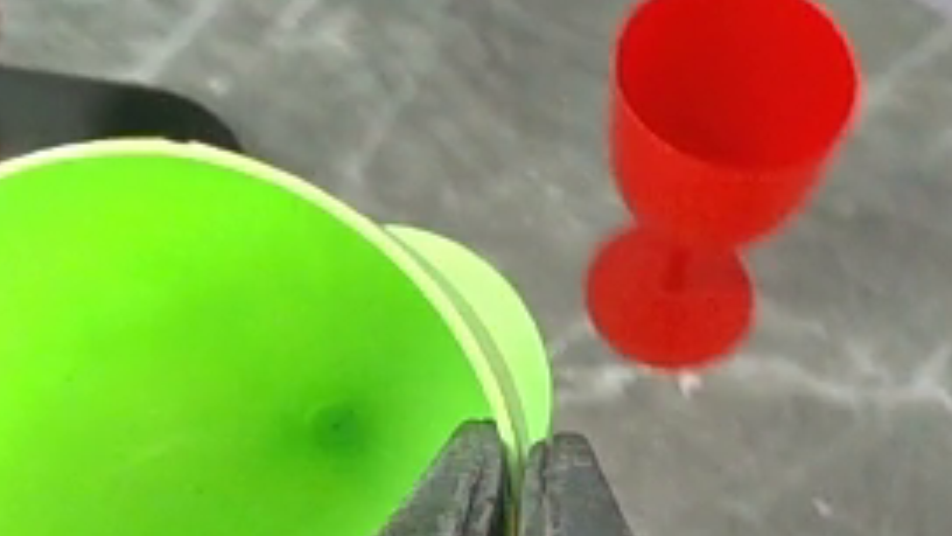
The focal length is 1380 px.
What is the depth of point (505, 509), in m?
0.122
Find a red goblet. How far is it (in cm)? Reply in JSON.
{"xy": [736, 71], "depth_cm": 50.7}
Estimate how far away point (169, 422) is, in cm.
18.8
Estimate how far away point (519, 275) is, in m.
0.607
